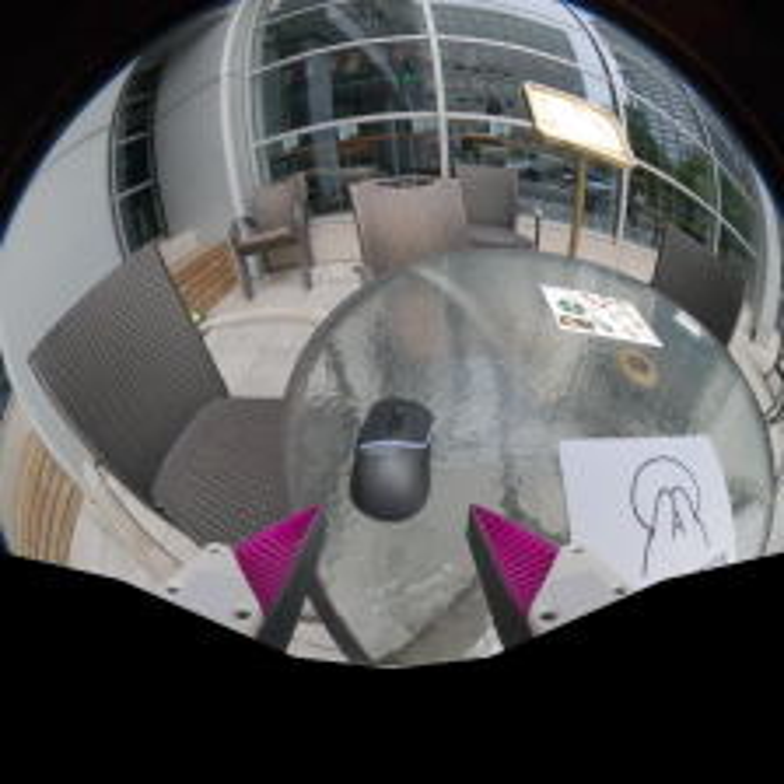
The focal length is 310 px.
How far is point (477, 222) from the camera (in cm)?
208.2
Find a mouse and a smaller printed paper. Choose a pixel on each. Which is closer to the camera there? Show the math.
Mouse: pixel (393, 460), depth ~ 22.6 cm
Smaller printed paper: pixel (603, 316), depth ~ 42.0 cm
Compare the depths: 22.6 < 42.0
Closer: mouse
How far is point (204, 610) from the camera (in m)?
0.054
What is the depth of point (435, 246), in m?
1.177
